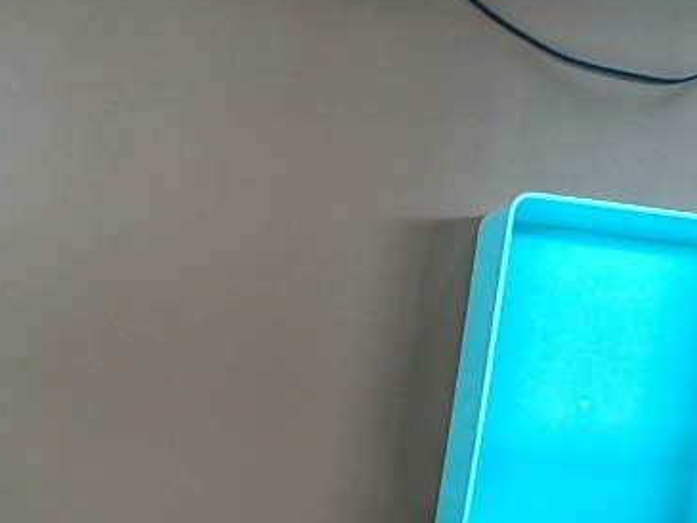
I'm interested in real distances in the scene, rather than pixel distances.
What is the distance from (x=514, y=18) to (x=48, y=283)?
44.3 centimetres

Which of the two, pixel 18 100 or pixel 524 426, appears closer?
pixel 18 100

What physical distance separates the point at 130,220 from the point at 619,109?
41.6cm

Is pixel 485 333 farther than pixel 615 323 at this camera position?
No

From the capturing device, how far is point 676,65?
2.155ft

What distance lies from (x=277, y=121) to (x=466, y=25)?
174mm

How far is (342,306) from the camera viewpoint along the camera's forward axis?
62.3 cm

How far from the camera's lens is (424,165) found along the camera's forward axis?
0.631m

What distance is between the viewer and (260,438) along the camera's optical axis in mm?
615

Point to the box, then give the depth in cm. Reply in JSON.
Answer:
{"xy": [461, 426], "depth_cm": 59.2}

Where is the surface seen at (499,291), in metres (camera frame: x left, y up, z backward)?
(-0.106, -0.022, -0.540)

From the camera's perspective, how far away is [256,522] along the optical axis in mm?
615

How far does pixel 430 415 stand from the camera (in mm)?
633

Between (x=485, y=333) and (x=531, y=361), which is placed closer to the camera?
(x=485, y=333)

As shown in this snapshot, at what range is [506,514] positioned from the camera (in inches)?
25.15

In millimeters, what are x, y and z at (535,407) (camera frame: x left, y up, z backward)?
(-157, -125, -642)

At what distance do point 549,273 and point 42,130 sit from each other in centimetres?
43.7

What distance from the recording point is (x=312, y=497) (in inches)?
24.43
